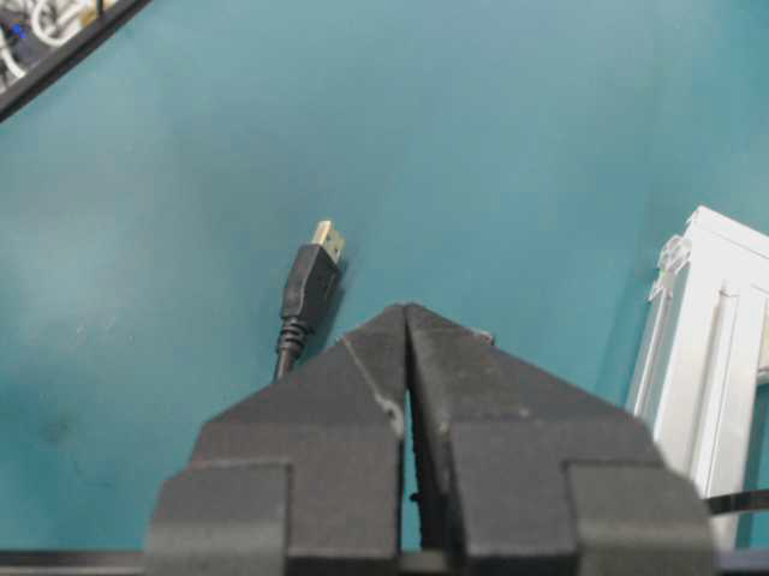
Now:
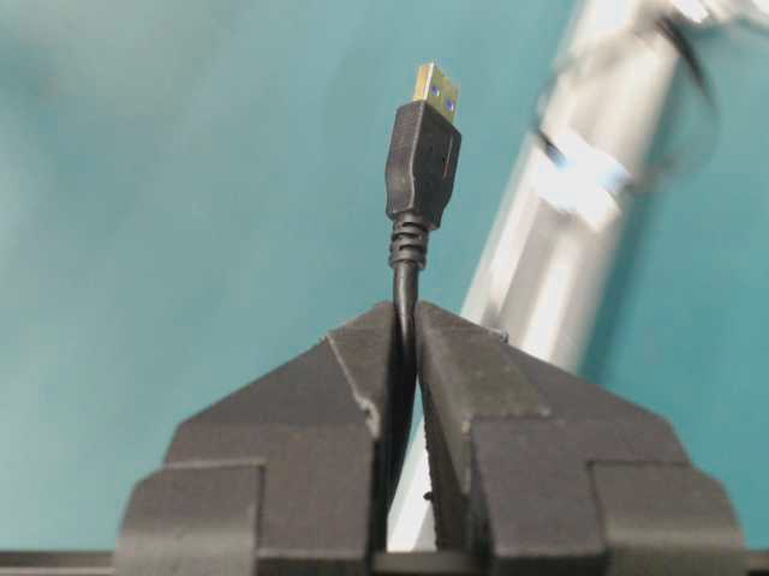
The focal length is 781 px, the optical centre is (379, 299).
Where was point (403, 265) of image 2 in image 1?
moved
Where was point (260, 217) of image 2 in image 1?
out of view
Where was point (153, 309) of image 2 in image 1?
out of view
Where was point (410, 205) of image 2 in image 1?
moved
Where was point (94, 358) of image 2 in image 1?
out of view
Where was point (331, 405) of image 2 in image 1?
on the gripper
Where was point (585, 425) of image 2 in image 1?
on the gripper
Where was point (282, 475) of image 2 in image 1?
on the gripper
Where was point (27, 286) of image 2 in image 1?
out of view
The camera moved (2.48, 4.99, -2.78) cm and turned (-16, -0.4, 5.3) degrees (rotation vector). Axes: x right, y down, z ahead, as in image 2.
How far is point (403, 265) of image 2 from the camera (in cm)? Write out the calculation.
Match in image 1: it moved, so can't triangulate
Depth by eye: about 15.7 cm
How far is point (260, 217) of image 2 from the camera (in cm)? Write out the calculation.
Match in image 1: out of view, so can't triangulate
Depth by eye: about 24.4 cm
